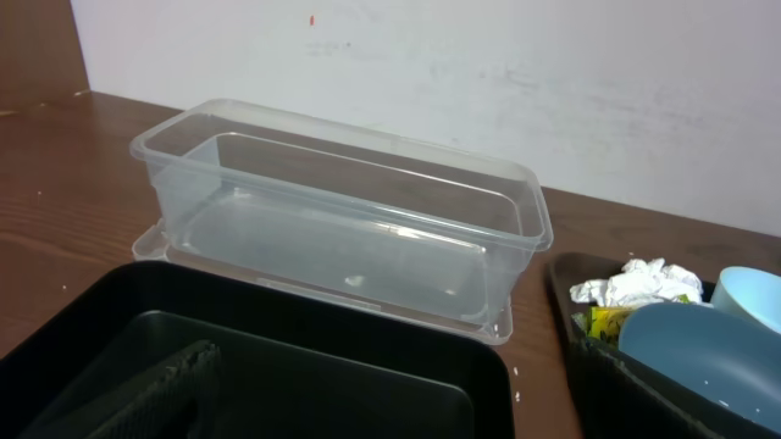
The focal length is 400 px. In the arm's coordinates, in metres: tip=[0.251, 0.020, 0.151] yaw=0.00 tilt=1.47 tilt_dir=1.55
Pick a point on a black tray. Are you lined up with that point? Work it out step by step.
Black tray: at (339, 372)
Going straight down, the gripper lands: below the picture
Offset right in the picture ≈ -0.005 m
Offset up in the picture ≈ 0.116 m
Picture right, in the arm's axes = (cos(yaw), sin(yaw)) = (cos(0.00), sin(0.00)) = (1.000, 0.000)
Picture up, in the arm's axes = (-sin(yaw), cos(yaw)) = (0.000, 1.000)
Move = offset right × picture right + offset up × picture up = -0.005 × (1.000, 0.000) + 0.116 × (0.000, 1.000) = (-0.005, 0.116) m
Target = tip + move = (0.251, 0.020) + (-0.005, 0.116) = (0.246, 0.136) m
Distance to move = √((-0.005)² + 0.116²) = 0.116 m
Lined up (within 0.02 m)? 0.116 ≥ 0.02, so no
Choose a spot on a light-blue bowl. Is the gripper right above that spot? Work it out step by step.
Light-blue bowl: at (705, 348)
Going straight down, the gripper lands: below the picture
Offset right in the picture ≈ 0.289 m
Offset up in the picture ≈ 0.155 m
Picture right, in the arm's axes = (cos(yaw), sin(yaw)) = (cos(0.00), sin(0.00)) = (1.000, 0.000)
Picture up, in the arm's axes = (-sin(yaw), cos(yaw)) = (0.000, 1.000)
Move = offset right × picture right + offset up × picture up = 0.289 × (1.000, 0.000) + 0.155 × (0.000, 1.000) = (0.289, 0.155) m
Target = tip + move = (0.251, 0.020) + (0.289, 0.155) = (0.540, 0.175) m
Distance to move = √(0.289² + 0.155²) = 0.328 m
Lined up (within 0.02 m)? 0.328 ≥ 0.02, so no
